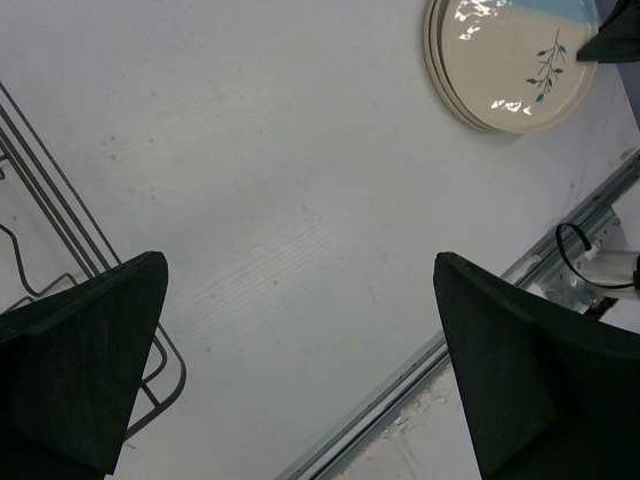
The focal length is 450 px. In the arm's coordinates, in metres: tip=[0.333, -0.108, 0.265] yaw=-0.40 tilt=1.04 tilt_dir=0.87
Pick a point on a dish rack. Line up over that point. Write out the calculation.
Dish rack: at (12, 199)
Spot straight below the gripper: (172, 252)
Error right in the picture: about -0.119 m
Error up in the picture: about 0.041 m
Picture right, in the arm's axes = (cos(yaw), sin(yaw)) = (cos(-0.40), sin(-0.40)) = (0.921, -0.389)
Picture up, in the arm's axes = (-sin(yaw), cos(yaw)) = (0.389, 0.921)
Move = error right * picture right + error up * picture up = -0.119 * (0.921, -0.389) + 0.041 * (0.389, 0.921) = (-0.094, 0.084) m
New position = tip + move = (0.333, -0.108) + (-0.094, 0.084) = (0.239, -0.024) m
Distance to move = sqrt((-0.094)^2 + 0.084^2) = 0.126 m
Already lined up (within 0.02 m)? 0.126 >= 0.02, so no
